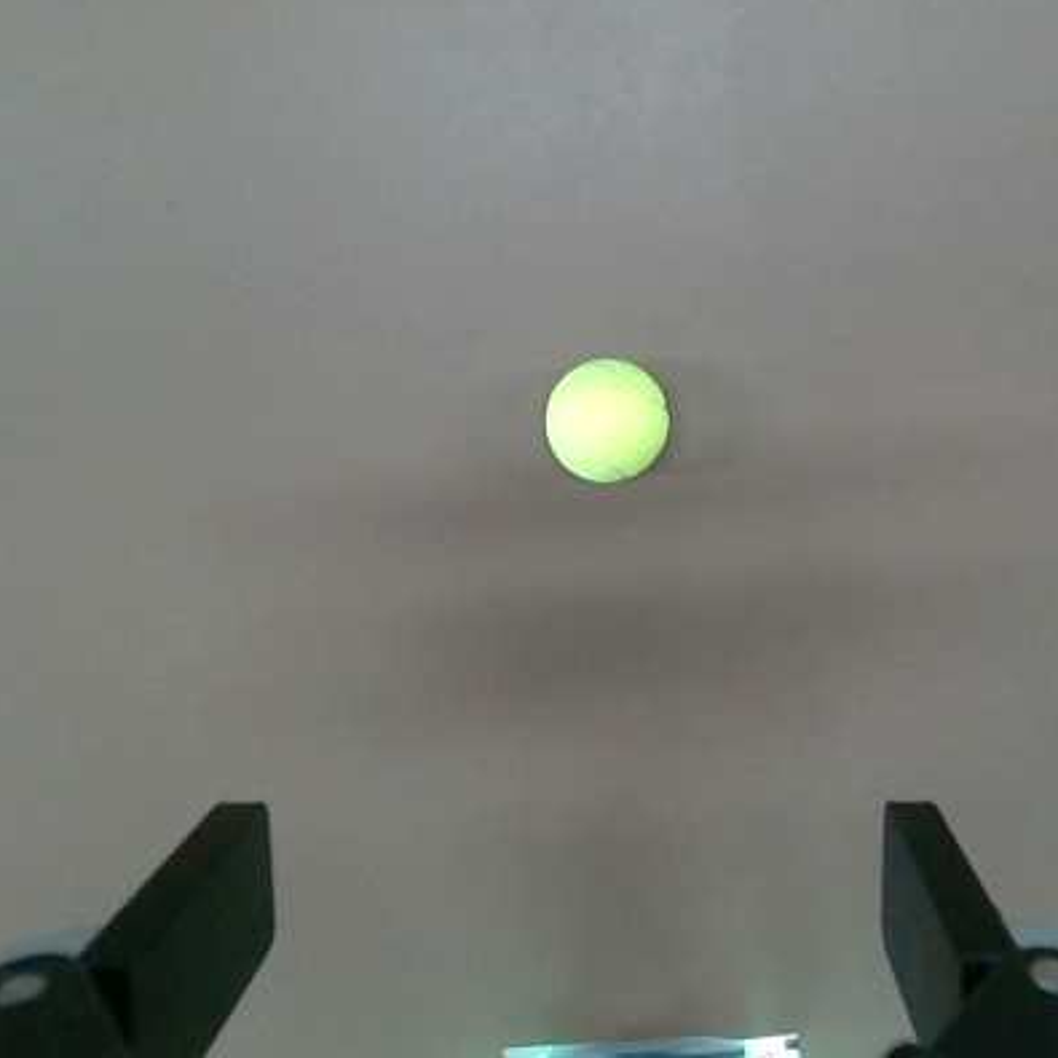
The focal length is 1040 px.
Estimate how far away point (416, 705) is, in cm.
62.5
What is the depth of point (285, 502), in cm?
60.2
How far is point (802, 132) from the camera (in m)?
0.560
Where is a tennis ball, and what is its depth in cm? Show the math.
Pixel: (603, 421)
Edge pixels: (563, 376), (650, 464)
Size in the image = √((650 − 563)² + (464 − 376)²) = 124 px
Real size ≈ 6.5 cm
Distance from the camera = focal length × real size ÷ size in the image = 1040 × 6.5 ÷ 124 = 54.5 cm
